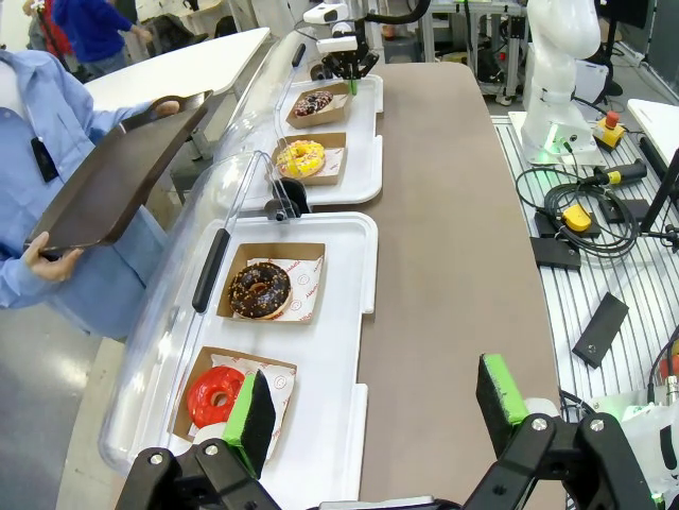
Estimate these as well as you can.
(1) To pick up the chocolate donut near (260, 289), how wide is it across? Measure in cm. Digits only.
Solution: 9.3
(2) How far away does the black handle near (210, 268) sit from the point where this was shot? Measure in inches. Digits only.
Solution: 13.9
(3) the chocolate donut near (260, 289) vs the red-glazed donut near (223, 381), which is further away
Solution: chocolate donut
